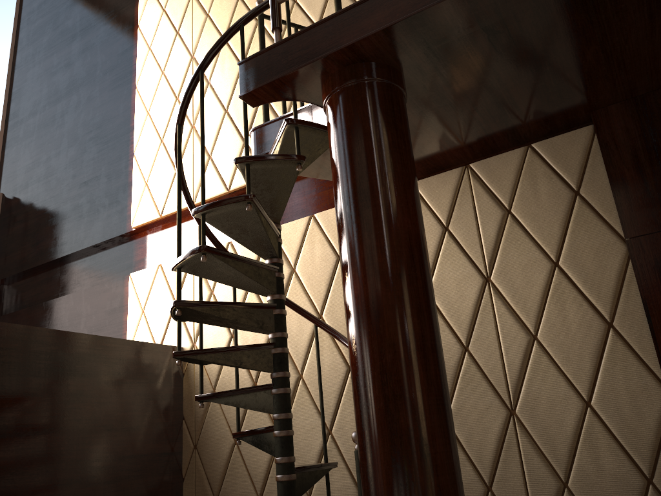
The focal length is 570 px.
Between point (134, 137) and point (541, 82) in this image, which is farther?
point (134, 137)

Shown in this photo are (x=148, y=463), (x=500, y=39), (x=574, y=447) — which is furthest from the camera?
(x=148, y=463)

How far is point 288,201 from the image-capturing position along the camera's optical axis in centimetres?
347

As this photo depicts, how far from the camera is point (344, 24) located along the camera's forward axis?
204 cm

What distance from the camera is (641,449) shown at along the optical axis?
2.14 m

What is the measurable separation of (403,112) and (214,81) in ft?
7.32

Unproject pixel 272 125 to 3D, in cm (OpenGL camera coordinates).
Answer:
(-27, 58, -269)

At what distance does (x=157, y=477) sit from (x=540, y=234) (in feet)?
7.70

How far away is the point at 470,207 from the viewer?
275 centimetres

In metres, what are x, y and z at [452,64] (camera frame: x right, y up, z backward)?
(0.46, 0.69, -2.15)

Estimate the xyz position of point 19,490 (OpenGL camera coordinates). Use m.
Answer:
(-1.34, -1.04, -2.47)

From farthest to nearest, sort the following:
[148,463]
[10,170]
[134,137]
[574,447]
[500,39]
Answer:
[10,170]
[134,137]
[148,463]
[574,447]
[500,39]

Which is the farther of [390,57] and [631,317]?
[631,317]

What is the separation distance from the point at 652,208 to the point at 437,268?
941 mm

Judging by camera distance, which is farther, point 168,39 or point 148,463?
point 168,39

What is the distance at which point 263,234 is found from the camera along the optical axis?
2405 mm

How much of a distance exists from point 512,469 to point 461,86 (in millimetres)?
1578

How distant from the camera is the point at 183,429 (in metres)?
3.33

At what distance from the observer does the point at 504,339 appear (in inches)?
98.6

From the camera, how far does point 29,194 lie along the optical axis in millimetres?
4920

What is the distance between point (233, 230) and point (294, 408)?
3.61 ft

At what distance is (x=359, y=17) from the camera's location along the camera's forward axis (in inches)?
79.2

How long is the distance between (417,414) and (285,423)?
31.4 inches
